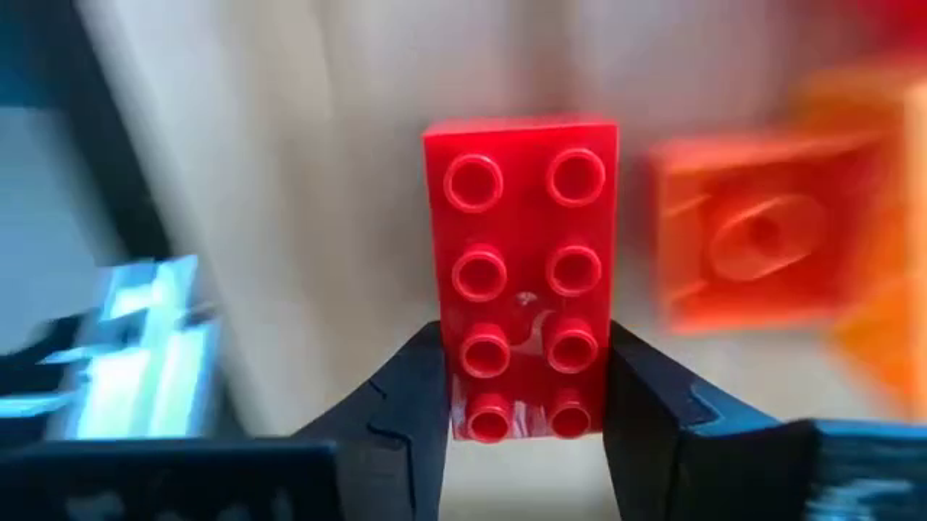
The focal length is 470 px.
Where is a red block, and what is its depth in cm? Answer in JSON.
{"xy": [523, 183], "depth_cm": 7.4}
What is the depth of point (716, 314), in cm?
10.2
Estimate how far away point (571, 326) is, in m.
0.08
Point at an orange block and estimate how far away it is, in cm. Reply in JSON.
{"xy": [866, 96], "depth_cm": 8.5}
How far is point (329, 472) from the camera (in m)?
0.04
